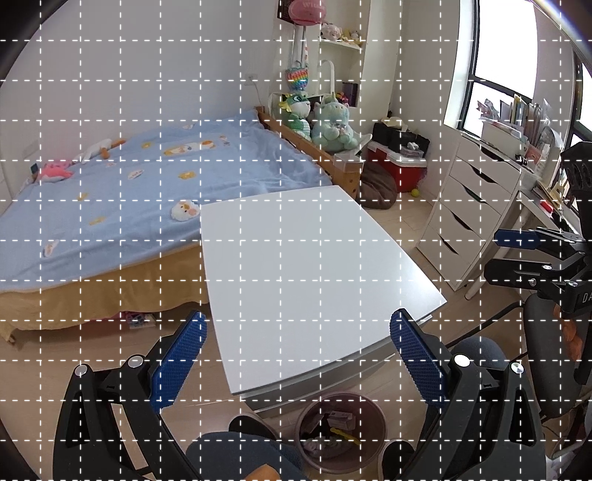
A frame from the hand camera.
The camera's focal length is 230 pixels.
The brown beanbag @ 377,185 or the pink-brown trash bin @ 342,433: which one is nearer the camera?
The closer one is the pink-brown trash bin.
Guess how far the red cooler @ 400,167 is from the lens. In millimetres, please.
Looks like 1431 mm.
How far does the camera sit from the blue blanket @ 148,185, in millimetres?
The camera is 685 mm from the blue blanket @ 148,185.
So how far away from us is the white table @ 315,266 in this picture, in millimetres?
About 355 mm.
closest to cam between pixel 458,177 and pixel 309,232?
Pixel 309,232, I think.
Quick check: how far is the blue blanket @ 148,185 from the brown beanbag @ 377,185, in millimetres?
Just about 1356 mm.
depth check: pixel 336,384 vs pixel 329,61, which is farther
The farther one is pixel 329,61.
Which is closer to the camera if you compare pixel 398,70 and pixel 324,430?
Should be pixel 324,430.
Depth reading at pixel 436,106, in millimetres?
Depth: 1213 mm.
